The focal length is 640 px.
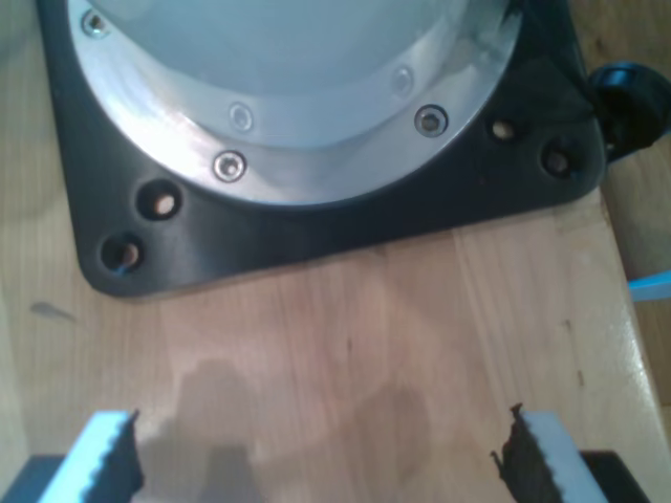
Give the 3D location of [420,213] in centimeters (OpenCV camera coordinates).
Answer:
(2.2, -1.1, 16.8)

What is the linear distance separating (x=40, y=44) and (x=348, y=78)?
0.407ft

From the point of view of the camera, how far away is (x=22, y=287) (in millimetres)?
179

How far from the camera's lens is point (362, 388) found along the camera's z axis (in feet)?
0.562

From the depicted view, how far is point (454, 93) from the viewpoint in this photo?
0.145 meters

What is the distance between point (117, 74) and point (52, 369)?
0.081 metres

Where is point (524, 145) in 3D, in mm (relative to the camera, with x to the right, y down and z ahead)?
(49, -29, 168)

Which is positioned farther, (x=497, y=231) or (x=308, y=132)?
(x=497, y=231)

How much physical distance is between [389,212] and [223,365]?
2.41 inches

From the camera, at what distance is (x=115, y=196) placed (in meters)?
0.174

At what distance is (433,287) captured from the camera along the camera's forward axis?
0.173m

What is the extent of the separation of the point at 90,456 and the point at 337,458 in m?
0.076

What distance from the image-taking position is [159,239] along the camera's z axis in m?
0.172

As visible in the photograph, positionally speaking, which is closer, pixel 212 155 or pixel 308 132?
pixel 308 132

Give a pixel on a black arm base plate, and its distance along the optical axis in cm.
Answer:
(336,241), 16.8 cm

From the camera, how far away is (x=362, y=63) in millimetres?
100

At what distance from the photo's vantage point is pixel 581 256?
6.75 inches
